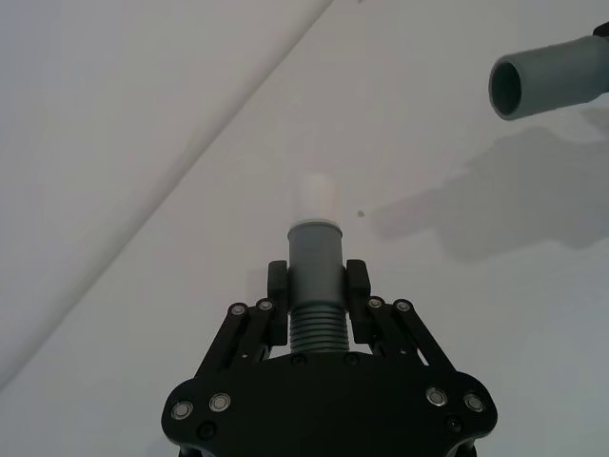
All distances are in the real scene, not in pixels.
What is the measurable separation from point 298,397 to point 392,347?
4.0cm

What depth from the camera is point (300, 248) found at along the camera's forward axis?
0.496 ft

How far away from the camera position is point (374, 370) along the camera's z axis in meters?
0.092

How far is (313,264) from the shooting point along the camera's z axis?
145 millimetres

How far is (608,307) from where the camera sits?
19.1cm

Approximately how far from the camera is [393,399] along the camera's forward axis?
85 millimetres

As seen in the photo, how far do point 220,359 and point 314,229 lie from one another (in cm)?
6.6

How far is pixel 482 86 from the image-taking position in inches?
11.28

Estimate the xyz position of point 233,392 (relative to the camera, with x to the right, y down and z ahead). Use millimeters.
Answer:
(-16, 38, 87)

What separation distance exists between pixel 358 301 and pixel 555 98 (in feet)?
0.341

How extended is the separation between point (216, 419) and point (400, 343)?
0.059 m

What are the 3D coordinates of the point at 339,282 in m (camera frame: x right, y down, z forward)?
(0.014, 0.020, 0.144)

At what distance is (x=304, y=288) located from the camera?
0.462ft

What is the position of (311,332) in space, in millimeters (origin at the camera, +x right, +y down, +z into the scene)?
(3, 36, 131)

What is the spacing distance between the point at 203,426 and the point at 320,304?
64 millimetres

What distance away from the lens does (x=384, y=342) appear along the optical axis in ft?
0.386

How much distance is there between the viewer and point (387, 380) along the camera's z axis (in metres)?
0.090
